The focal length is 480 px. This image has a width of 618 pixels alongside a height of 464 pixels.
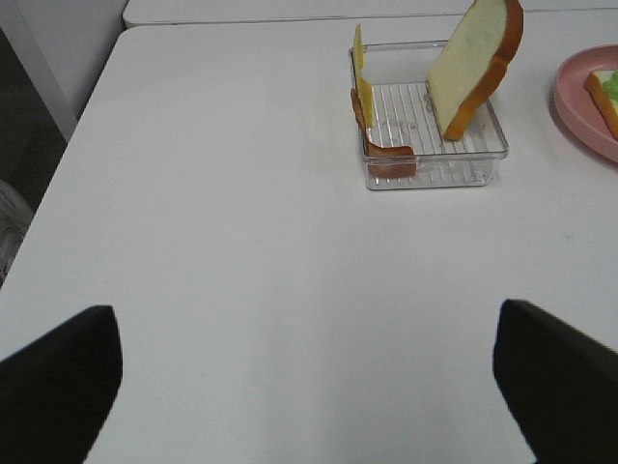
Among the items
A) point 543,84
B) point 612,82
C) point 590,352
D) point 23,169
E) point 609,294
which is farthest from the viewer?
point 23,169

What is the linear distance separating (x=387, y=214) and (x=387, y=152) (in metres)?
0.060

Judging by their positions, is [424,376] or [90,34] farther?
[90,34]

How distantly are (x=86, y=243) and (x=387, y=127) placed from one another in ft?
1.101

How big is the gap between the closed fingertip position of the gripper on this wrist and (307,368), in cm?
25.8

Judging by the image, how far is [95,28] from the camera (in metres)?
0.648

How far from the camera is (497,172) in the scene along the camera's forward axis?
0.490m

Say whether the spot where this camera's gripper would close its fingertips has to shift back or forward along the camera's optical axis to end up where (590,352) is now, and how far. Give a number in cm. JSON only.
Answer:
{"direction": "back", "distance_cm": 3.0}

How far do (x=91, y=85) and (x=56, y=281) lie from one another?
32.1 cm

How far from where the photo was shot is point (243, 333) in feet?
1.258

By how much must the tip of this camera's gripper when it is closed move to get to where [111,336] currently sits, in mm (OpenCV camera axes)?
(-47, -1, -5)

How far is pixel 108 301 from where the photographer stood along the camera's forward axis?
40.8cm

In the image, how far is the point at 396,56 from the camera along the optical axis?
0.572 metres

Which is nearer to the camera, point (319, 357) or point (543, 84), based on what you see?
point (319, 357)

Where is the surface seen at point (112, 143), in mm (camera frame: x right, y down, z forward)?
(-219, -75, 538)

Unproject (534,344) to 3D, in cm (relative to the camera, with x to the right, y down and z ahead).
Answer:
(4.9, 2.9, 10.3)

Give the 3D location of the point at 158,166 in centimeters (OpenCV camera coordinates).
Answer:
(-15.9, -4.7, 51.1)

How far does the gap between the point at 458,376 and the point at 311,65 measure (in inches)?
16.73

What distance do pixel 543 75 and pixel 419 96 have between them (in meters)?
0.158

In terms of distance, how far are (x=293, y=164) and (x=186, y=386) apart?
0.245 metres

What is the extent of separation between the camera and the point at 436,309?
39.1cm

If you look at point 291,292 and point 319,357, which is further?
point 291,292

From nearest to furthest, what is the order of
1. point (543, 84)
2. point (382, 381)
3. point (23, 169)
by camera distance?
1. point (382, 381)
2. point (543, 84)
3. point (23, 169)

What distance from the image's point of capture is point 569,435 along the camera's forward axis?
0.093 m

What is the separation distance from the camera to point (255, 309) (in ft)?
1.302

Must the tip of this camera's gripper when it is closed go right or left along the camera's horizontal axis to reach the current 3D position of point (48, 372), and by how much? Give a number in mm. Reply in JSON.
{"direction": "left", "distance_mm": 48}

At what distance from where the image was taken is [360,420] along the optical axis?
338 millimetres
